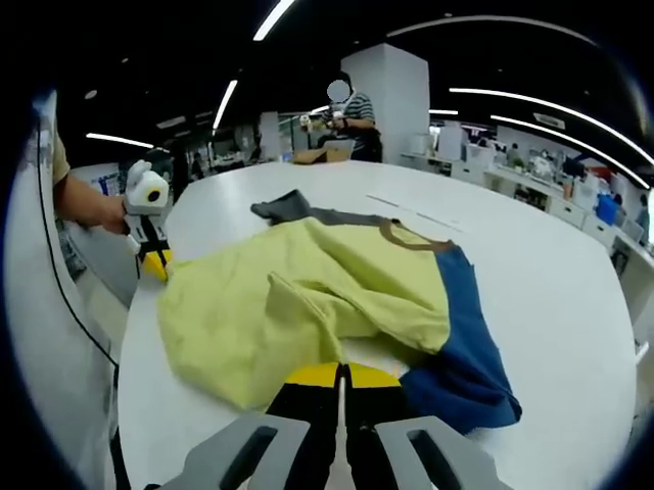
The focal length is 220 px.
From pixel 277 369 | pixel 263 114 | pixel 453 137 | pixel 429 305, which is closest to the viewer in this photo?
pixel 277 369

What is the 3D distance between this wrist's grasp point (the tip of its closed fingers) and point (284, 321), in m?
0.05

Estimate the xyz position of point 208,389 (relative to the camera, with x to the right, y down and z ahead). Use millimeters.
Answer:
(-98, 100, 123)

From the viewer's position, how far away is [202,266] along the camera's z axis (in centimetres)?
27.2

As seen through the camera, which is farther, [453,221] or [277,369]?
[453,221]

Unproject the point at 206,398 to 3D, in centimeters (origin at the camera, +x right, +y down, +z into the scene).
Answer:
(-9.7, 10.4, 11.6)

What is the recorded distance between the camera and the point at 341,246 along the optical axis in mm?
282

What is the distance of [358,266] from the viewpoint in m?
0.25

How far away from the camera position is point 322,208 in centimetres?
48.2

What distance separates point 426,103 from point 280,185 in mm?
3347

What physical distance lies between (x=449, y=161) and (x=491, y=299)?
2359 mm

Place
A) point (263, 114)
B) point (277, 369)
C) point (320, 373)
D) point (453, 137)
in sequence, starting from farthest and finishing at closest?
point (263, 114) → point (453, 137) → point (277, 369) → point (320, 373)

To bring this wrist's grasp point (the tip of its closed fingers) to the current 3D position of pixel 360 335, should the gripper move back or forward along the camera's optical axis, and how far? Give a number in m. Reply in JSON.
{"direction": "forward", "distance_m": 0.044}

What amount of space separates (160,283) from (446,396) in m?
0.37

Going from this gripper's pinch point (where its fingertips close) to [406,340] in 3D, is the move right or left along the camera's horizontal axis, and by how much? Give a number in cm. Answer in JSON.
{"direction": "right", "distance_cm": 4.3}

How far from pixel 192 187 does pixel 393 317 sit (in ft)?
4.87

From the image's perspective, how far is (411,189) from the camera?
2.067 feet

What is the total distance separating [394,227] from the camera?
363mm

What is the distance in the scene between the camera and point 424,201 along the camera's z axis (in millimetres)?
518

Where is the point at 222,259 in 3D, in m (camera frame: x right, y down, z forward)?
(-0.167, 0.000, 0.284)

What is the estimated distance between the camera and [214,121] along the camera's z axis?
390.4 cm

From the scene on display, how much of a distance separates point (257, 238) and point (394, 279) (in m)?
0.23

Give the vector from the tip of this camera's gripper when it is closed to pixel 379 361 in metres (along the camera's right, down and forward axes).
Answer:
(0.022, 0.023, 0.024)

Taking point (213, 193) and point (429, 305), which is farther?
point (213, 193)

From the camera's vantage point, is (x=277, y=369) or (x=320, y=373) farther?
(x=277, y=369)

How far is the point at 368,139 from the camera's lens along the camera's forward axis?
1.63 m

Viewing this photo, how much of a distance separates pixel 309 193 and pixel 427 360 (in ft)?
1.84
